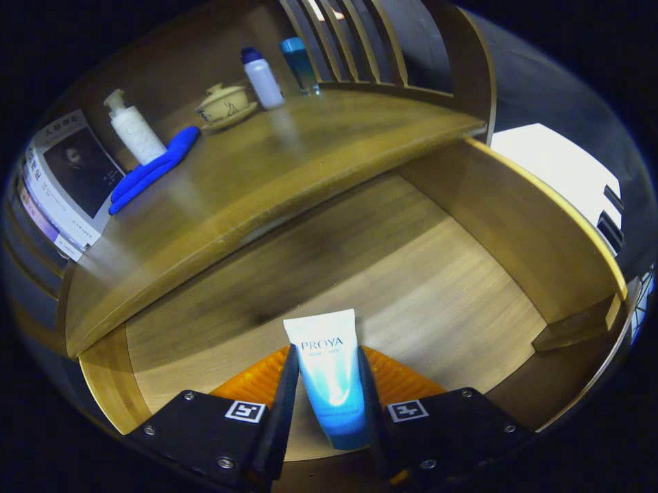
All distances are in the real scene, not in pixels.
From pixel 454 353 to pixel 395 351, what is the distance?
49 millimetres

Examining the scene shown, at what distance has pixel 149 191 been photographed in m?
0.18

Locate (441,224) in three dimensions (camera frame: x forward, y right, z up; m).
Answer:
(0.203, 0.112, 0.026)

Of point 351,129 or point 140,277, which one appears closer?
point 140,277

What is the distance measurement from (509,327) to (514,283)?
0.155 ft

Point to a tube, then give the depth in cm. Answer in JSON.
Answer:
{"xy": [328, 373], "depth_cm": 11.0}

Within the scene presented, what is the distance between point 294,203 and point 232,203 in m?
0.04

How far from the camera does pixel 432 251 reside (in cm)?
19.1

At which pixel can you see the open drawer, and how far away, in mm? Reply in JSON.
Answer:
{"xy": [430, 288], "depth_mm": 172}

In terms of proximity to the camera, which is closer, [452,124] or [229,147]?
[452,124]

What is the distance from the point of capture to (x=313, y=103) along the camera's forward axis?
0.21 metres

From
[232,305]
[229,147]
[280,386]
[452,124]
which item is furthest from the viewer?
[232,305]

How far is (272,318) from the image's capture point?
0.617ft

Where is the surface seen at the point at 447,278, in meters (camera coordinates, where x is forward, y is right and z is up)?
(0.173, 0.103, -0.031)

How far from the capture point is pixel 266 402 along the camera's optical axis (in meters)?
0.07

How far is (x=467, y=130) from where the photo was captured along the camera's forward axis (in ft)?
0.37

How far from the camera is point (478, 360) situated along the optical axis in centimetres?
12.6

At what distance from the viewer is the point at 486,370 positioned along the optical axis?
11.8 centimetres

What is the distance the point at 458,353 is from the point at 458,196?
0.16 m
